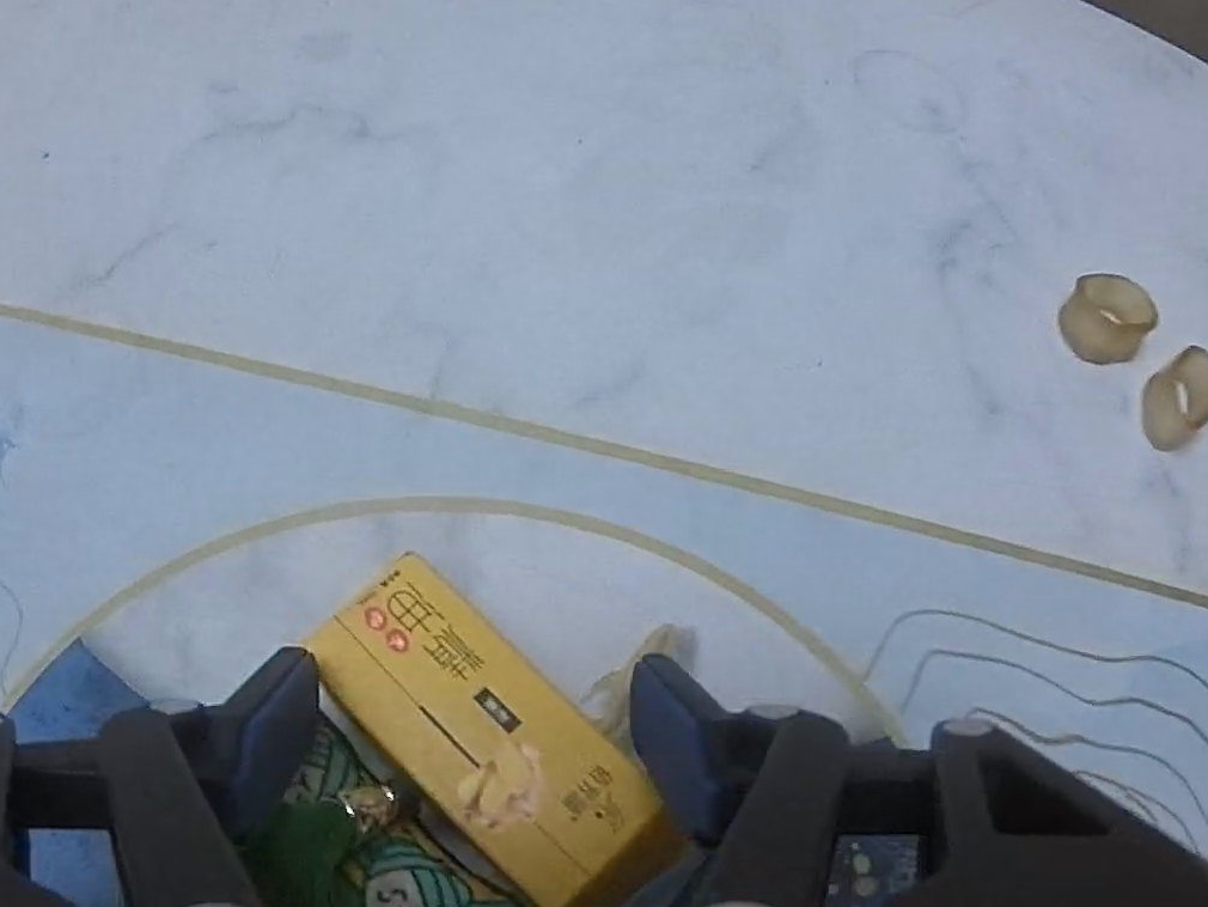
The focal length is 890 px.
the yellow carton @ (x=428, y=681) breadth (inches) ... 1.2
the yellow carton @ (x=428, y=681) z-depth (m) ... 0.161
